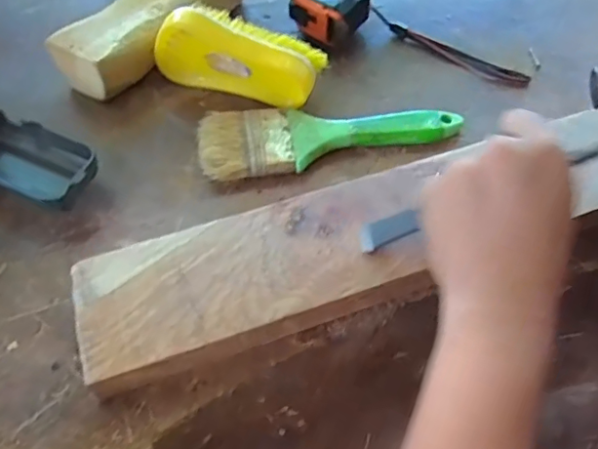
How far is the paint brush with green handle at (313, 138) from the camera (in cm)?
41.9
